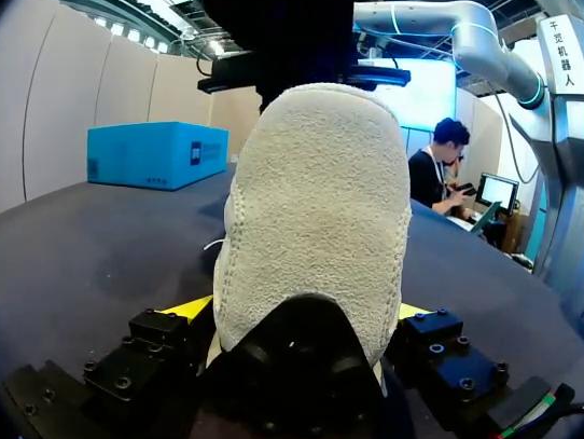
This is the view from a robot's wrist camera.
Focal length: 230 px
> Checking: how far is the spot at (270, 228) from my camera right now? A rough figure will do. Tell me briefly.
Roughly 8 cm from the viewpoint.
> From the camera, how far is the spot at (342, 173)? A rough figure will do. Tell me briefly.
Close to 7 cm.
> How far does the spot at (210, 206) sit from the spot at (309, 282)? A rough figure will do. Tell me briefly.
32 cm
> how far is it the spot at (270, 228) to the spot at (427, 72)
A rough figure will do. Tell me briefly.
Looks like 204 cm.
> Less than 300 cm from the camera: is that where the spot at (427, 72) is? Reply YES or NO.
YES.
> How far away does the spot at (335, 98) sit from the point where this was shot? A rough figure will do. Tell me briefly.
Close to 7 cm.
> I want the one farther from the camera, the spot at (309, 282) or the spot at (467, 95). Tell me briefly.
the spot at (467, 95)
